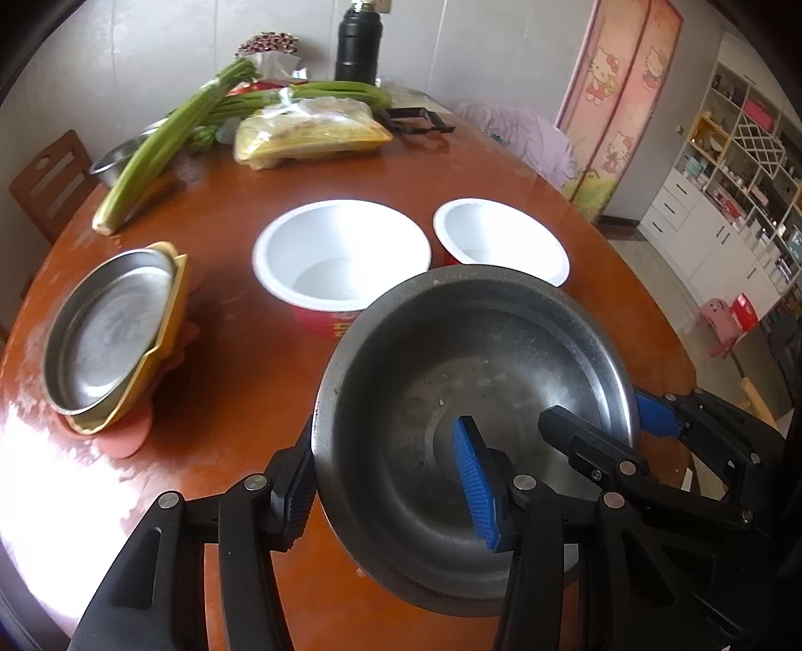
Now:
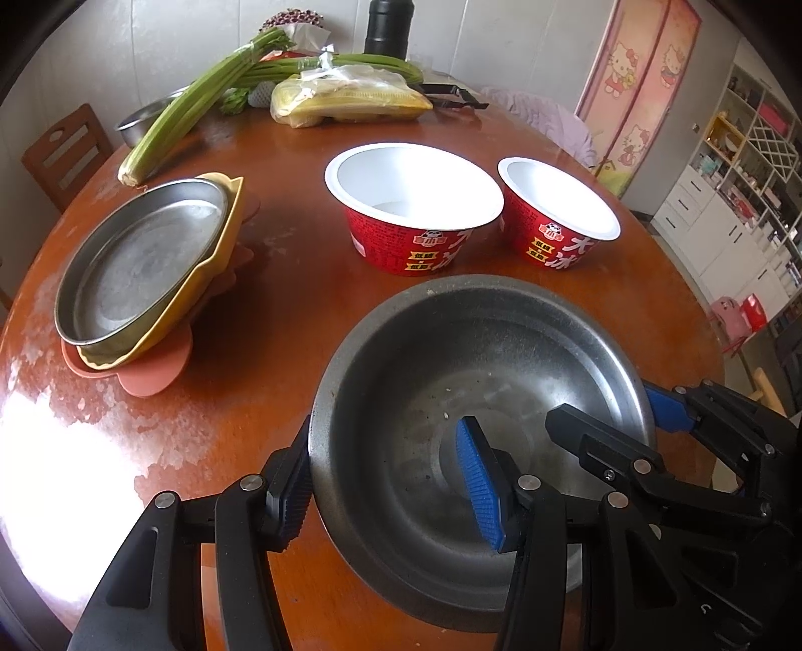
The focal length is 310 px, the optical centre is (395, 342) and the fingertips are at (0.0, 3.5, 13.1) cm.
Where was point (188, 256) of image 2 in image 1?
[146, 330]
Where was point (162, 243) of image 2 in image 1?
[126, 312]
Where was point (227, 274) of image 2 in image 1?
[175, 354]
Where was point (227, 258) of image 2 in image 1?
[172, 342]
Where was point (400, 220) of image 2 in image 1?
[318, 301]
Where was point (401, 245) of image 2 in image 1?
[325, 319]
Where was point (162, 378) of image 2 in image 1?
[133, 442]
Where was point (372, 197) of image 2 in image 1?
[312, 257]
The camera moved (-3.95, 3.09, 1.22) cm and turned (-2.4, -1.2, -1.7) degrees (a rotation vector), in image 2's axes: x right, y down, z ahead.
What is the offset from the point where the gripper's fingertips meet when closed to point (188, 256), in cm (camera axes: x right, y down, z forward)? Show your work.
In image 1: (146, 330)
Lens distortion: too large to triangulate
Estimated depth ≈ 15.0 cm
Right of the camera ≈ -12.4 cm
Down from the camera ≈ -5.2 cm
Offset = (right, down, depth) − fingertips = (-12.4, -5.2, 15.0) − (0.0, 3.5, 13.1) = (-12.4, -8.7, 1.9) cm
If I closed now, would that point be between the fingertips? no
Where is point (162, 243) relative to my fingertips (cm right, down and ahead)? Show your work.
In image 1: (126, 312)
Lens distortion: too large to triangulate
Estimated depth ≈ 15.6 cm
Right of the camera ≈ -15.6 cm
Down from the camera ≈ -6.6 cm
Offset = (right, down, depth) − fingertips = (-15.6, -6.6, 15.6) − (0.0, 3.5, 13.1) = (-15.6, -10.1, 2.5) cm
If I closed now, would that point be between the fingertips? no
